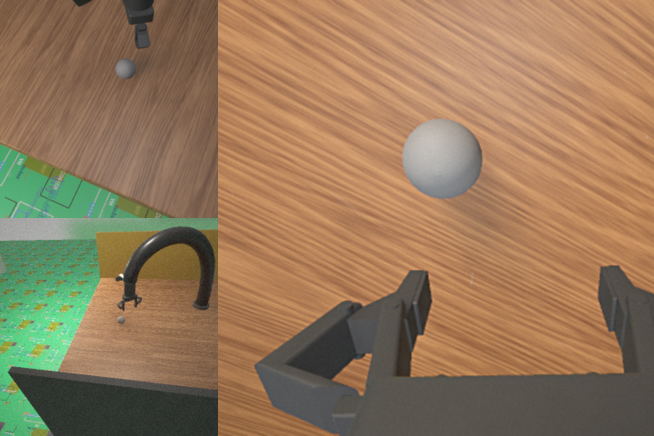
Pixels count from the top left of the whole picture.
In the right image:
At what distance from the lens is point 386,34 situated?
8.06 inches

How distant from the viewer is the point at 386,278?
0.278 meters

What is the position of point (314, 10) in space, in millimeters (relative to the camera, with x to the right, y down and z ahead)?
(-60, -105, 206)

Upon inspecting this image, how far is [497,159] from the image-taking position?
0.737 feet

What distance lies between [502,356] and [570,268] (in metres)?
0.098

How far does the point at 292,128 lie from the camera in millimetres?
238

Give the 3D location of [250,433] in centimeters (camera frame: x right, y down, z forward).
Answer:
(-16.6, 19.8, 38.2)

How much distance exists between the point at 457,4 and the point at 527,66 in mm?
46

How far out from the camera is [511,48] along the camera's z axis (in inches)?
7.71

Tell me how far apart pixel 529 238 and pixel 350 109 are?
13.4cm

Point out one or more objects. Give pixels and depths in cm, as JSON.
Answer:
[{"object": "ball", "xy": [442, 159], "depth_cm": 18.7}]

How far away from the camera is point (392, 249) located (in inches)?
10.45

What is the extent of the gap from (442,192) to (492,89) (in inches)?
2.56

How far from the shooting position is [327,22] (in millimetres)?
207

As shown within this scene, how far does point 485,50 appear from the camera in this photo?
19.9 centimetres
